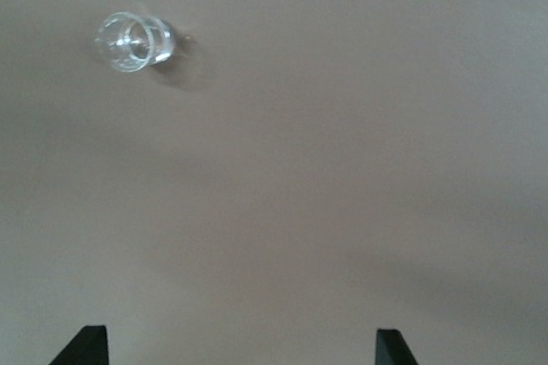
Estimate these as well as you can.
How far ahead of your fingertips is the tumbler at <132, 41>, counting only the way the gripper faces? 294mm
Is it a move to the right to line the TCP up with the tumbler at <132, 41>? no
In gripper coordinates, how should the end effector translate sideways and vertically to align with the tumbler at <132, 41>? left: 124mm, then up: 152mm
